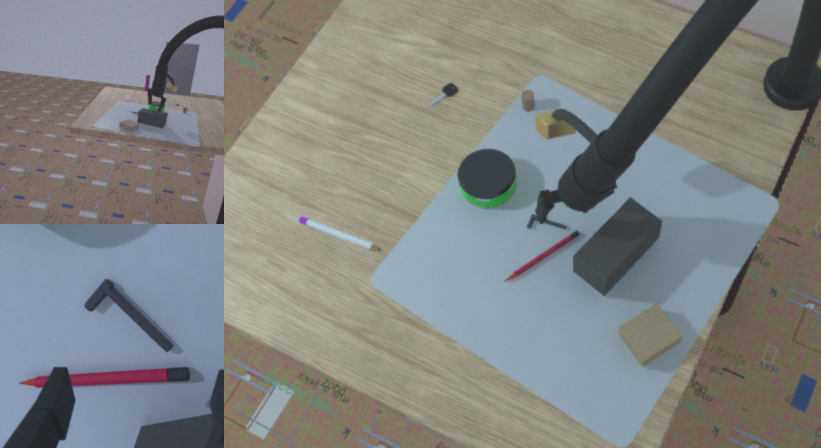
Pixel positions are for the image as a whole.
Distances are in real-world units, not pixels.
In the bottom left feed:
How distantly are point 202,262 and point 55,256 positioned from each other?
8.3 cm

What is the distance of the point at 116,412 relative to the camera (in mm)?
190

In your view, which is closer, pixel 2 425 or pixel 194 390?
pixel 194 390

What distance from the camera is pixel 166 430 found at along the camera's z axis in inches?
6.58

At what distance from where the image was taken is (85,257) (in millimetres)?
147

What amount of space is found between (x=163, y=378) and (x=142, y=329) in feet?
0.107

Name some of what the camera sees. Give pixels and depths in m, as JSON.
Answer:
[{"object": "pen", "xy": [120, 377], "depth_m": 0.165}, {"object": "hex key", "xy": [129, 310], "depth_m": 0.145}]

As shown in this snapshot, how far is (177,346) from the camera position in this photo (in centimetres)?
15.0

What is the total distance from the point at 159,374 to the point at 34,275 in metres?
0.097

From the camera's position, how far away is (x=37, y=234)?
0.151 meters

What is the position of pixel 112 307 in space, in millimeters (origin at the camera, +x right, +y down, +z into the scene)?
(1, -17, 154)

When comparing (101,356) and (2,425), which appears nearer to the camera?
(101,356)

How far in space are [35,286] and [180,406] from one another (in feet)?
0.396

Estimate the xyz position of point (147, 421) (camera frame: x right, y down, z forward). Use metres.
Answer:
(0.026, 0.061, 0.183)

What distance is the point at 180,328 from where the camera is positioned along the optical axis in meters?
0.145

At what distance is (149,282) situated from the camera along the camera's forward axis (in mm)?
140

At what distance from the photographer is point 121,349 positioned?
165 millimetres
